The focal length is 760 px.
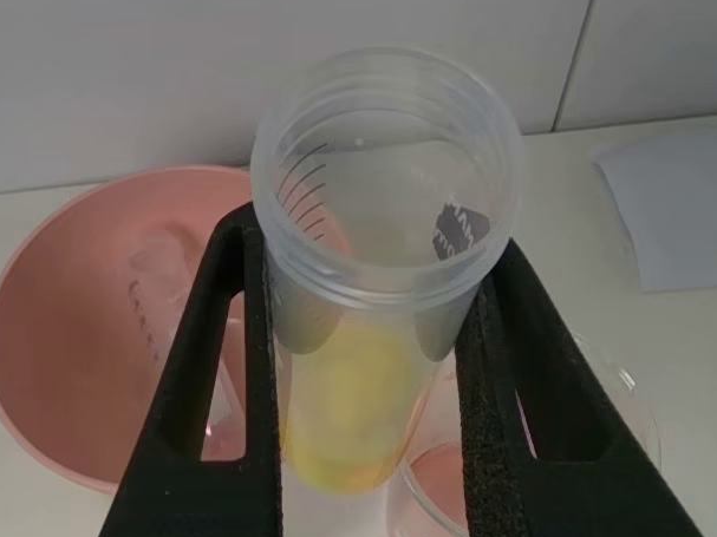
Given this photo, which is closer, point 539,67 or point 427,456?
point 427,456

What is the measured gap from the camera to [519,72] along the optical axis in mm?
417

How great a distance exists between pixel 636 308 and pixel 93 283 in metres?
0.26

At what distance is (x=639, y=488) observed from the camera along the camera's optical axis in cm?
7.7

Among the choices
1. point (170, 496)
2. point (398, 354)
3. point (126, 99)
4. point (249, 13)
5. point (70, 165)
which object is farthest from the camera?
point (70, 165)

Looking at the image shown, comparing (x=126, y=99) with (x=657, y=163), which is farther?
(x=657, y=163)

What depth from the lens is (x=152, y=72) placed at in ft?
1.22

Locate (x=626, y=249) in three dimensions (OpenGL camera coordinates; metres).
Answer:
(0.137, 0.010, -0.408)

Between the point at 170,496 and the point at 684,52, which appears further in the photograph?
the point at 684,52

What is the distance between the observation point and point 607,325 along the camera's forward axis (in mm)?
383

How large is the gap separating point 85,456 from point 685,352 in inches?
10.89

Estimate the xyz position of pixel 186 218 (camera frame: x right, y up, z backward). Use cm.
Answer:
(-8.2, 2.3, -35.4)

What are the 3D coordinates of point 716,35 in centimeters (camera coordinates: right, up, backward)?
(18.8, 12.3, -41.7)

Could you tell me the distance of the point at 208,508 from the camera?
7.4 cm

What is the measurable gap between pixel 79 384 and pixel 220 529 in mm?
284

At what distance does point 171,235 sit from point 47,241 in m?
0.06

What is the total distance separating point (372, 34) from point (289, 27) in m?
0.04

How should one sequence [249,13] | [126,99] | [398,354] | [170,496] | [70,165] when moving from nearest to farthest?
[170,496] < [398,354] < [249,13] < [126,99] < [70,165]

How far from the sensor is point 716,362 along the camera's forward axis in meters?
0.37

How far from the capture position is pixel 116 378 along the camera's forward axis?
1.136ft

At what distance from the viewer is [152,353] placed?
0.34 metres

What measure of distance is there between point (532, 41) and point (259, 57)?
0.14 meters

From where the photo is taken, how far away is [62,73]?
0.36 meters
